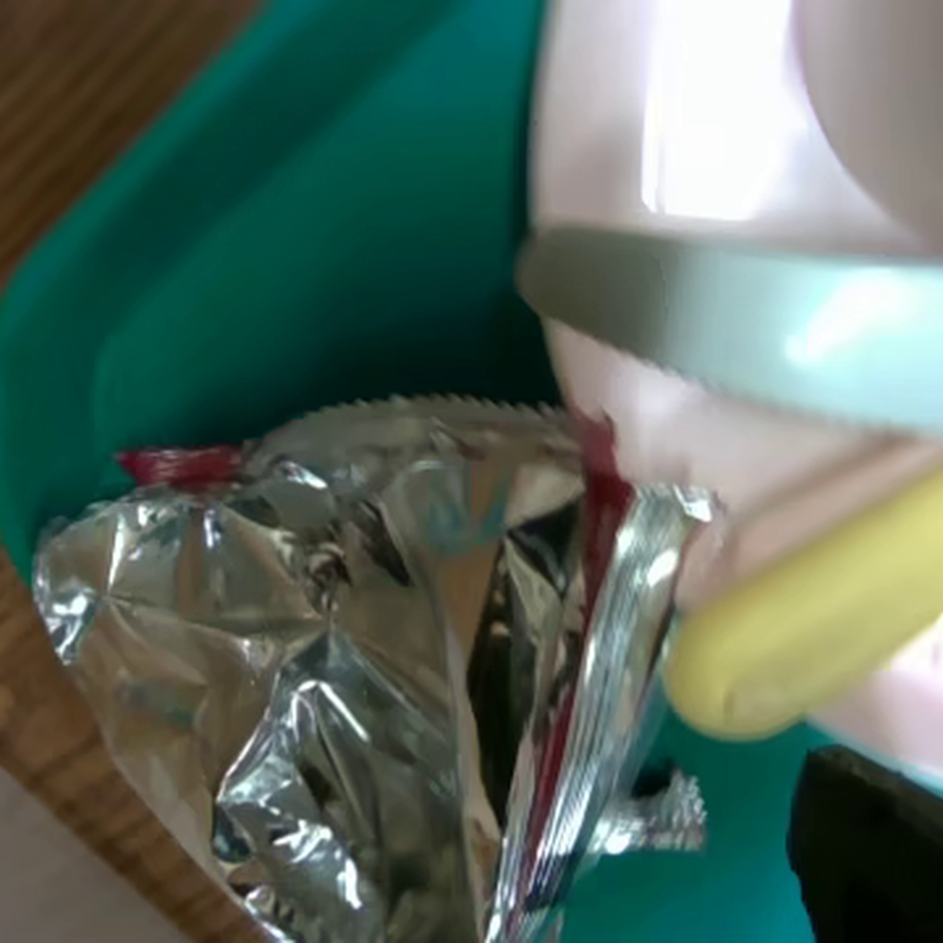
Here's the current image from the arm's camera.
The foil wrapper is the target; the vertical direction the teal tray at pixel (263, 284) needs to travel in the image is down.
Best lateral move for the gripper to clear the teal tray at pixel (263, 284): right.
